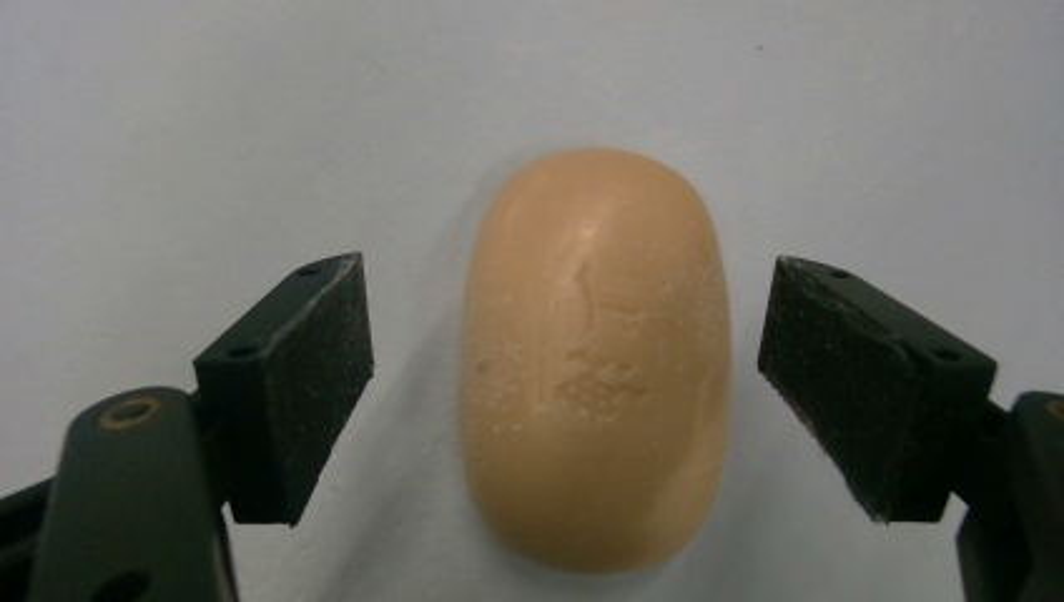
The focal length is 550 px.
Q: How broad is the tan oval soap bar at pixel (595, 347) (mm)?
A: I'd say 54 millimetres.
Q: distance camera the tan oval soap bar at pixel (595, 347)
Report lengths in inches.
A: The camera is 4.3 inches from the tan oval soap bar at pixel (595, 347).
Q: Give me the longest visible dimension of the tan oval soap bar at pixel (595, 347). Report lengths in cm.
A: I'd put the tan oval soap bar at pixel (595, 347) at 9.0 centimetres.
